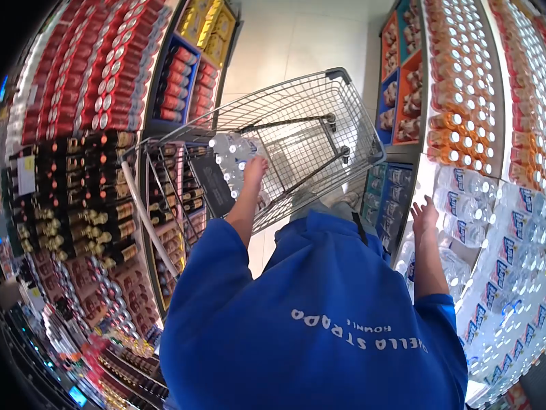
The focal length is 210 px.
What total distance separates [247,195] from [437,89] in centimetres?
73.3

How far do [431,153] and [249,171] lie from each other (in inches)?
24.03

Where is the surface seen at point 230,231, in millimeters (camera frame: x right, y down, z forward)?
(-83, 51, 398)

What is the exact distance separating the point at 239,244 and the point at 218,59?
1441 mm

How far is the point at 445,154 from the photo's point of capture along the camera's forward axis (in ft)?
1.67

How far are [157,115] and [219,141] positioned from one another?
1.398 ft

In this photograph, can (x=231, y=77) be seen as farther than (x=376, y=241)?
Yes

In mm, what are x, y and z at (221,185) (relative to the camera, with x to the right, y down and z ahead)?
(-217, -84, 867)

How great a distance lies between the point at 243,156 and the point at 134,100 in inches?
22.11

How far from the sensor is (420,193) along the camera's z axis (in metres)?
0.59

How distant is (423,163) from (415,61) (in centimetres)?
60.7

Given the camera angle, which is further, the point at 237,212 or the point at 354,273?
the point at 237,212

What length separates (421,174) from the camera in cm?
58.8

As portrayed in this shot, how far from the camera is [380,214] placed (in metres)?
0.98

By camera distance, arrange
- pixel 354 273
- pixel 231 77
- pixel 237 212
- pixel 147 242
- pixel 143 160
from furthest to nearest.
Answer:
pixel 231 77 > pixel 147 242 > pixel 143 160 > pixel 237 212 > pixel 354 273

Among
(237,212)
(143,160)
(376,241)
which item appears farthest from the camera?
(143,160)

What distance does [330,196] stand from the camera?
143.4 centimetres

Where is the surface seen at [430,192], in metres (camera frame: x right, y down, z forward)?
(0.547, -0.052, 0.587)

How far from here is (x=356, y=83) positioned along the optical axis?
1.25 m

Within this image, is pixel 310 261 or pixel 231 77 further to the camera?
pixel 231 77

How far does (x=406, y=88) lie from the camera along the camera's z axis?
31.96 inches

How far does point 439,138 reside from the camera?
47.0 centimetres

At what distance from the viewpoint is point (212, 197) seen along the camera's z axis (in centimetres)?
83.0
